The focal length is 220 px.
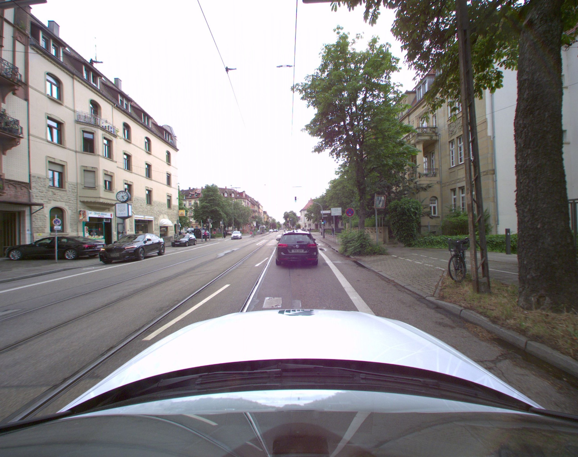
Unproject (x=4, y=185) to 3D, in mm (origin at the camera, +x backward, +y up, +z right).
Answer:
(-13834, 2632, -18478)

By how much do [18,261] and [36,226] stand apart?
3.97 meters

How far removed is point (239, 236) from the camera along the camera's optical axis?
39.4 meters

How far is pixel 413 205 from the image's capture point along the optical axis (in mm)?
13923

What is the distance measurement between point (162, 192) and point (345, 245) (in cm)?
2992

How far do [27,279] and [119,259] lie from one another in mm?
3786

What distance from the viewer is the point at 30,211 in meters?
15.2

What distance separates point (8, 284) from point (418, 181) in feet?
82.7

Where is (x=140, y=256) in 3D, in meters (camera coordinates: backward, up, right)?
(-13.05, -1.76, -9.19)

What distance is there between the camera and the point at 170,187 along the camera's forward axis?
34202 millimetres

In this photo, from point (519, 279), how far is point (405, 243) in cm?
1149

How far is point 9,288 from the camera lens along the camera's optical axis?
22.3 ft

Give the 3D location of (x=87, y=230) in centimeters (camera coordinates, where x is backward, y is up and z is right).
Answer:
(-1949, -32, -1849)

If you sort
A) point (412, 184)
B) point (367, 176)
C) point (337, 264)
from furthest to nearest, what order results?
point (412, 184) > point (367, 176) > point (337, 264)

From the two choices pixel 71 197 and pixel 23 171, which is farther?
pixel 71 197

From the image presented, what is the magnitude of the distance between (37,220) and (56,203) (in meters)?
1.89

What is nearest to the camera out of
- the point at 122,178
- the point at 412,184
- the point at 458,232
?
the point at 458,232

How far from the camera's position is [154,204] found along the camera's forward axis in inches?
1181

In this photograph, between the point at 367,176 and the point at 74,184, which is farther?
the point at 74,184

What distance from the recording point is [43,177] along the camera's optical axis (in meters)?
16.1

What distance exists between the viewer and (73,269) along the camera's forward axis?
36.5 feet

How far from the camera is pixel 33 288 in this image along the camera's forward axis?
663cm

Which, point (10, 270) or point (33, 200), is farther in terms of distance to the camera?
point (33, 200)
